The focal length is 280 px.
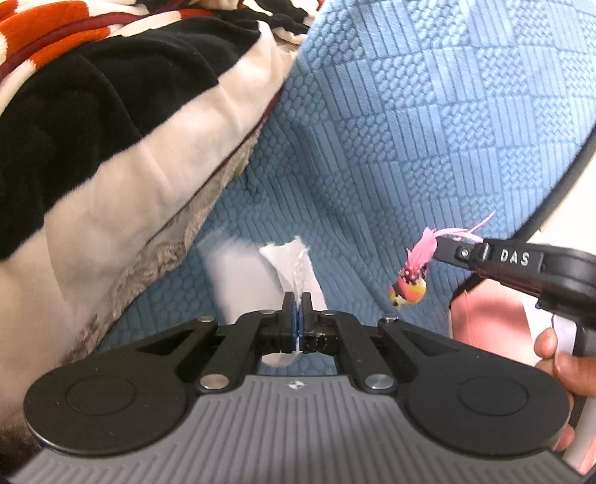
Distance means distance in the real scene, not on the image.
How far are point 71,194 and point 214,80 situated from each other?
0.147m

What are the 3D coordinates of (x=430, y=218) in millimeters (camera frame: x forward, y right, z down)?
(336, 172, -22)

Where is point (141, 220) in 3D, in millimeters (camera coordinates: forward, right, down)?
(167, -107, -11)

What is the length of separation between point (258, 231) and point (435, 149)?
0.230 metres

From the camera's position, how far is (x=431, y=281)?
379mm

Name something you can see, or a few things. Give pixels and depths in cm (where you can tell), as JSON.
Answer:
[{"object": "white paper tissue", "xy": [294, 261]}, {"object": "striped blanket", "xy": [112, 130], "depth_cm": 12.7}, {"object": "blue textured cushion", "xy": [428, 112], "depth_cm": 26.1}, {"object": "small feathered bird toy", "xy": [410, 287], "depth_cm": 22.6}]

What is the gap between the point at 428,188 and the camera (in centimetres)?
31.6

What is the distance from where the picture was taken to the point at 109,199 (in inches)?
5.19

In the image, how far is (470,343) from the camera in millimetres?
307

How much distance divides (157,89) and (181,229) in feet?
0.455

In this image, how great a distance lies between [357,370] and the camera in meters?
0.063

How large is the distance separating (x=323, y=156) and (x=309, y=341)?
0.879 feet

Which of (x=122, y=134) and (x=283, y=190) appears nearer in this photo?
(x=122, y=134)

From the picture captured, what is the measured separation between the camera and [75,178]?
108 mm

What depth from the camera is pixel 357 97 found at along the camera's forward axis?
0.908 ft

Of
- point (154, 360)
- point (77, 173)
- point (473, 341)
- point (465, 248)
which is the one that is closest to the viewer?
point (154, 360)

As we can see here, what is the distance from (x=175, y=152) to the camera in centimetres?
17.8

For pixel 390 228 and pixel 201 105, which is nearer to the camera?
pixel 201 105
